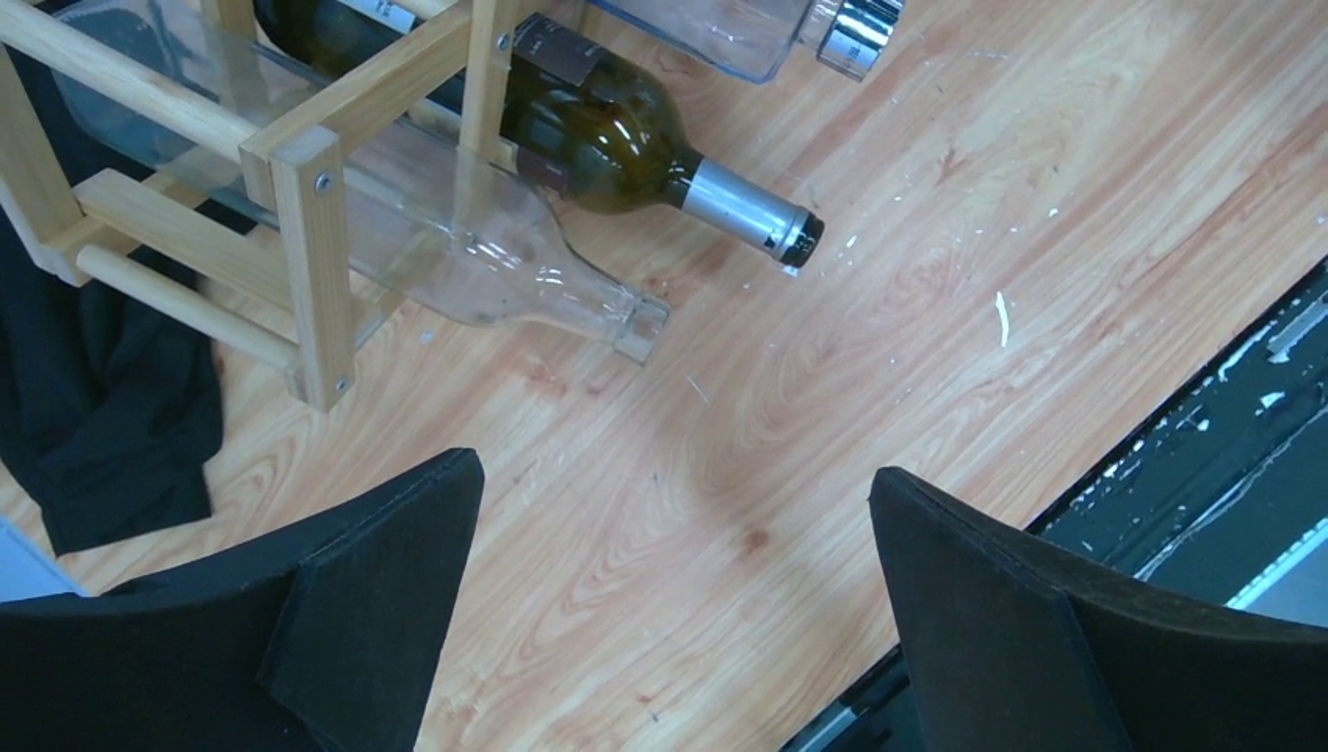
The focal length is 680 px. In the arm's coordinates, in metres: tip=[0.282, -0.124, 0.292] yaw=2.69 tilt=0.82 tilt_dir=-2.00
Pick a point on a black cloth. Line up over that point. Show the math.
Black cloth: at (94, 408)
Going straight down, the gripper lands at: (691, 390)
Gap right in the picture ≈ -0.349 m
Gap up in the picture ≈ -0.013 m
Picture right, in the arm's axes = (cos(yaw), sin(yaw)) = (cos(2.69), sin(2.69)) = (-0.900, 0.436)
Picture up, in the arm's axes = (-sin(yaw), cos(yaw)) = (-0.436, -0.900)
Move = gap right × picture right + gap up × picture up = -0.349 × (-0.900, 0.436) + (-0.013) × (-0.436, -0.900) = (0.320, -0.140) m
Goal = tip + move = (0.282, -0.124) + (0.320, -0.140) = (0.602, -0.264) m
Length of the move = √(0.320² + (-0.140)²) = 0.349 m
Lined up to begin with (within 0.02 m)? 0.349 ≥ 0.02, so no
